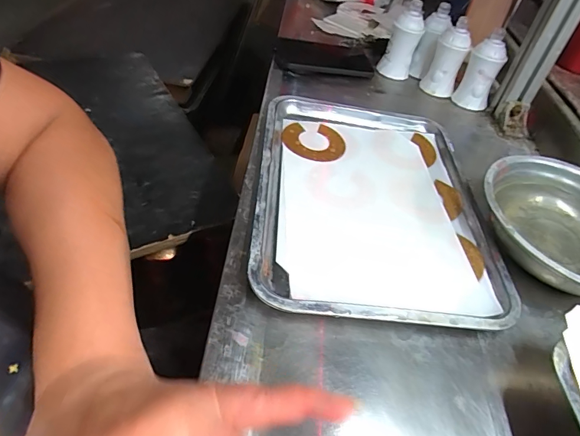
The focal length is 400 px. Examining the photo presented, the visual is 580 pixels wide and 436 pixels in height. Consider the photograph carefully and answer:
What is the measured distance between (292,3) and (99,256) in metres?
0.97

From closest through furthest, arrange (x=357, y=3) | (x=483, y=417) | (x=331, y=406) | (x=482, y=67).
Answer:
(x=331, y=406)
(x=483, y=417)
(x=482, y=67)
(x=357, y=3)

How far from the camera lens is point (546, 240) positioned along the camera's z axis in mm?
443

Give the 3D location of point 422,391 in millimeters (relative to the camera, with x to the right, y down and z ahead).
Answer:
(108, 141, 312)

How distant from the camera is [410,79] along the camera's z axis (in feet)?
2.38

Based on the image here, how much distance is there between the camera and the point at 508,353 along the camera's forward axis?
345 millimetres

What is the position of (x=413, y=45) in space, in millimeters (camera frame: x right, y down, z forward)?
(218, -303, 700)

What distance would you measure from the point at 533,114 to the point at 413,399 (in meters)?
0.56

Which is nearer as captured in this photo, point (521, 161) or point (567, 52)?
point (521, 161)

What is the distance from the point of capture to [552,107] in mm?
621

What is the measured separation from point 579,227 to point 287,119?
0.39 meters

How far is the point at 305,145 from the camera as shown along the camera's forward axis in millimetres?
517

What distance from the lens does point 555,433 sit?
295 mm

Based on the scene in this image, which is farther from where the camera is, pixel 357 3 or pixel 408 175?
pixel 357 3

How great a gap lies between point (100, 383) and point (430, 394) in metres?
0.25

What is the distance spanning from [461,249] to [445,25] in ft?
1.49

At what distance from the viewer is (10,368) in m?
0.22

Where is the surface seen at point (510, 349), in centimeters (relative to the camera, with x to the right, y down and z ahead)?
(20.1, 12.0, 34.8)

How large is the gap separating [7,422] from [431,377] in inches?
11.43

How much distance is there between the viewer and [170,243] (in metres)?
0.58

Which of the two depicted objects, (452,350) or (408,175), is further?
(408,175)

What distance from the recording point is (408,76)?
2.403 ft

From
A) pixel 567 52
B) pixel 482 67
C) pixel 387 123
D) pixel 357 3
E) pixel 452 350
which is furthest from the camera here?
pixel 357 3
